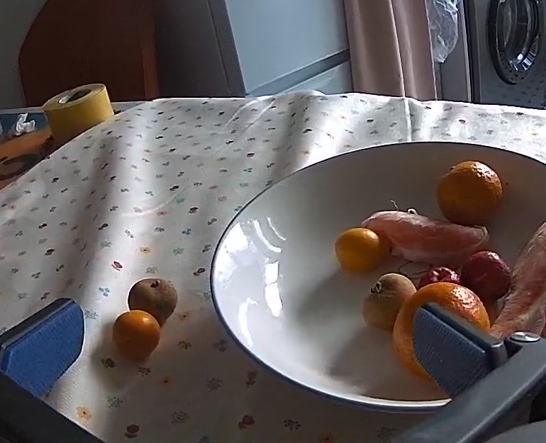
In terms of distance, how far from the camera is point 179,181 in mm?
435

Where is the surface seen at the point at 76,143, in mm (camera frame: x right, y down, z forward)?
(-204, -80, 521)

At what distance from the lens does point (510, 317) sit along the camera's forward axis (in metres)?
0.211

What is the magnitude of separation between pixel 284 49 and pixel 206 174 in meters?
0.740

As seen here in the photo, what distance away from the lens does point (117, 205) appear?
38.2cm

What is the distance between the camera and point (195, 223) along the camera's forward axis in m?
0.373

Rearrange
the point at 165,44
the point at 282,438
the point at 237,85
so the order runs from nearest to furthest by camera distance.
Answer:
the point at 282,438 → the point at 237,85 → the point at 165,44

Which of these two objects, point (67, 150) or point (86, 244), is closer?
point (86, 244)

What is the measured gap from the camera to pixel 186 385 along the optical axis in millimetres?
246

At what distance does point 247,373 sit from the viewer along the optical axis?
0.799ft

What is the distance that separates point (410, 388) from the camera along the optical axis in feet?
0.687

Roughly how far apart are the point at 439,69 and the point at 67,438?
161.3cm

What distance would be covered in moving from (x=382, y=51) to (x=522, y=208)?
40.01 inches

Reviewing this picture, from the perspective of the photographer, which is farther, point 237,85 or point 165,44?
point 165,44

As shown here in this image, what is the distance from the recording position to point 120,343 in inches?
10.27

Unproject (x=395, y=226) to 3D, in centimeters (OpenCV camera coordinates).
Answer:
(6.6, 0.3, 28.1)

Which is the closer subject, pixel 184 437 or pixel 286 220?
pixel 184 437

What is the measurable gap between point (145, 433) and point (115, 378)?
1.60 inches

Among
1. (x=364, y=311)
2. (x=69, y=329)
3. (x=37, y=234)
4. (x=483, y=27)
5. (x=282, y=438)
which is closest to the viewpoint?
(x=69, y=329)

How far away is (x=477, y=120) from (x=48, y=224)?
1.223 feet

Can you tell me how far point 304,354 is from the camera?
0.783 feet

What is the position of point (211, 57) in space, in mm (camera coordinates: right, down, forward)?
(-127, -343, 1064)

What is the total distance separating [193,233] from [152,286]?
0.086 m
